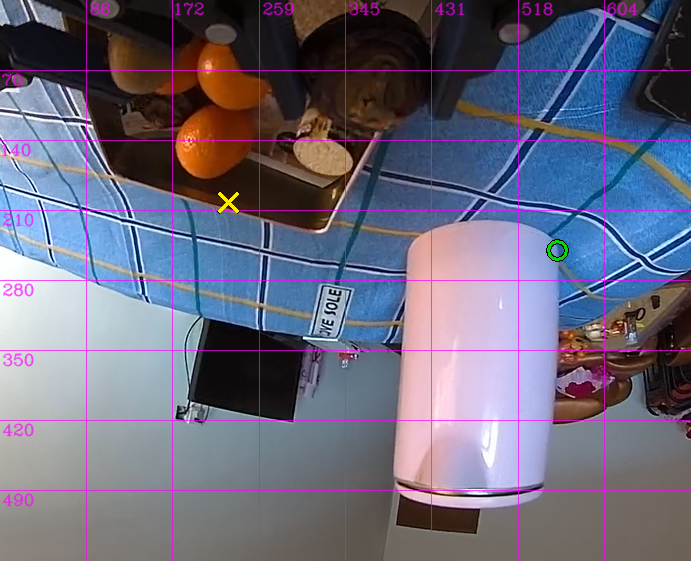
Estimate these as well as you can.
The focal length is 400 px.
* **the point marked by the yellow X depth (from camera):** 23.9 cm
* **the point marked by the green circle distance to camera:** 30.2 cm
